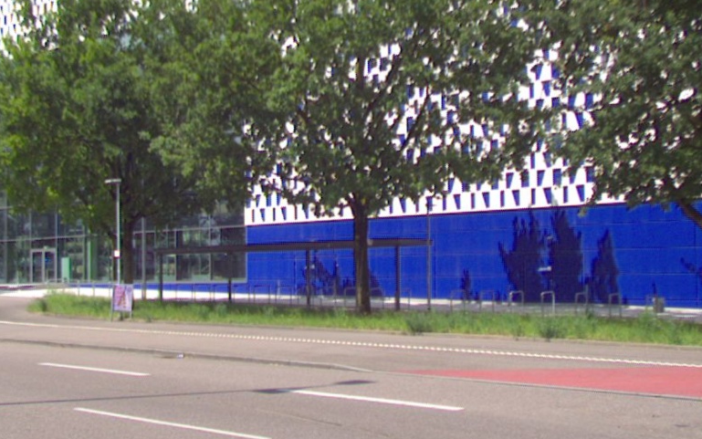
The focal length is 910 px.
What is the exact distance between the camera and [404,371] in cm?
1640

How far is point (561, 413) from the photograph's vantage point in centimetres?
1127

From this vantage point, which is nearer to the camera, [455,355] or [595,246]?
[455,355]

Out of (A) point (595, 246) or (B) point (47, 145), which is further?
(A) point (595, 246)

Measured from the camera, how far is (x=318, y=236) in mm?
46790

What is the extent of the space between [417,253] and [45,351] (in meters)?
25.2

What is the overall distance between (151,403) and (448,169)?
17.6m

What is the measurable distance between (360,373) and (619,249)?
2479cm

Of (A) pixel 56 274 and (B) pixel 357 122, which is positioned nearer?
(B) pixel 357 122

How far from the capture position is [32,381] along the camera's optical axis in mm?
13613

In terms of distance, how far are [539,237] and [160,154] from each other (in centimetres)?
1844

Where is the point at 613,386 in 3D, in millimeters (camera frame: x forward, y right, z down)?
(14401, 4030, 2520)

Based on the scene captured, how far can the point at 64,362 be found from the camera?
17683 mm

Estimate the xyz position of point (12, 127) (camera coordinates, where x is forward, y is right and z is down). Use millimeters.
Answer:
(31454, -11984, -3187)

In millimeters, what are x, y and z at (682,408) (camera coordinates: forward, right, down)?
(11974, 4207, 2358)

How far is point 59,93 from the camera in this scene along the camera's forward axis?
104ft

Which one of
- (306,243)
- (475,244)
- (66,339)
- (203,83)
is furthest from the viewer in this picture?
(306,243)

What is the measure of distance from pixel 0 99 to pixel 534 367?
2274 centimetres

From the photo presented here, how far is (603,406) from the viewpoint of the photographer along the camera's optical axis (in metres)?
12.1

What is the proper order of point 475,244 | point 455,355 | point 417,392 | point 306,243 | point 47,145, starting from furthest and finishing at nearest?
1. point 306,243
2. point 475,244
3. point 47,145
4. point 455,355
5. point 417,392

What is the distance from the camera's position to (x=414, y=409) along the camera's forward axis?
37.0ft

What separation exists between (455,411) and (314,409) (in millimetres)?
1736

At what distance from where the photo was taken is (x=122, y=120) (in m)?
31.8
